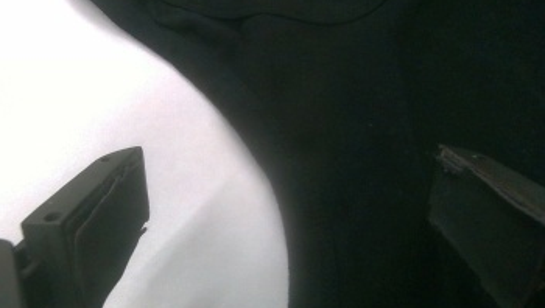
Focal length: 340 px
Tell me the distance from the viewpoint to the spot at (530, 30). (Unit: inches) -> 6.7
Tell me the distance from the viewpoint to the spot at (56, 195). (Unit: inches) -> 2.8
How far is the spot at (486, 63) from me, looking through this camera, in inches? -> 6.4
